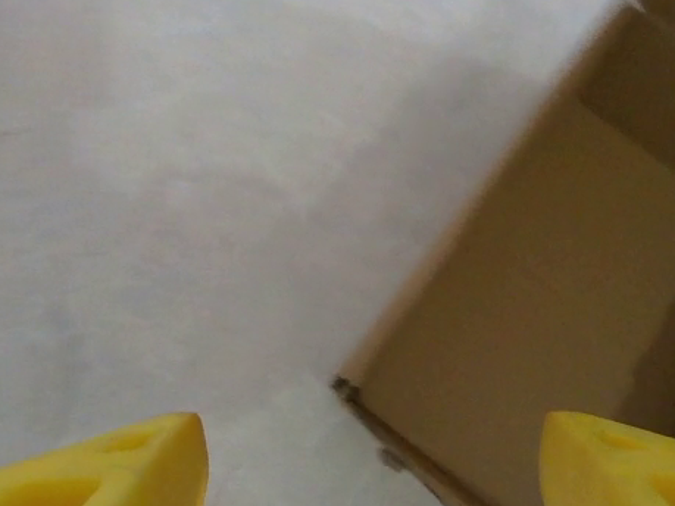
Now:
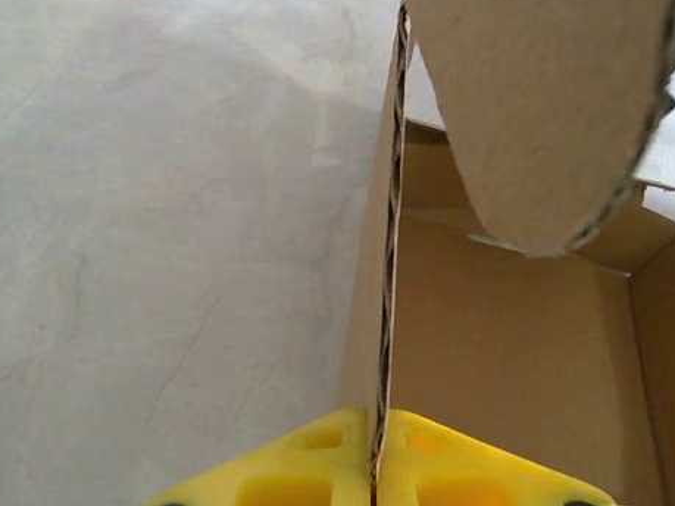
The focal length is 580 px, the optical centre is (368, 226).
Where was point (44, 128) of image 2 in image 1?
[383, 184]
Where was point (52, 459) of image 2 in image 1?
out of view
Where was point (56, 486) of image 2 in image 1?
out of view
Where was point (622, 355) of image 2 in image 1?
out of view
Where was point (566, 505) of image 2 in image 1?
on the gripper
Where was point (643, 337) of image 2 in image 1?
out of view
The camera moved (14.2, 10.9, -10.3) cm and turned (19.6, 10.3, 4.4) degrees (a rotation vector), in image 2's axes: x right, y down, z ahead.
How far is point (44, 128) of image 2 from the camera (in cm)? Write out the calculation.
Match in image 1: (383, 184)
Lens distortion: small
Corrected for the turn = (383, 184) rotated by (-19.6, -10.3, -4.4) degrees = (280, 391)
Shift in y = 391 − 128 = 263 px
Pixels from centre = 391 − 226 = 165 px
Depth = (focal length × move down − pixels from centre × move ahead) ÷ shift = (580 × 10.9 − 165 × (-10.3)) ÷ 263 = (6322 − (-1699.5)) ÷ 263 = 8021.5 ÷ 263 = 30.5 cm
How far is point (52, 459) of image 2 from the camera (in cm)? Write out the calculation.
Match in image 1: out of view, so can't triangulate
Estimated depth ≈ 20.9 cm
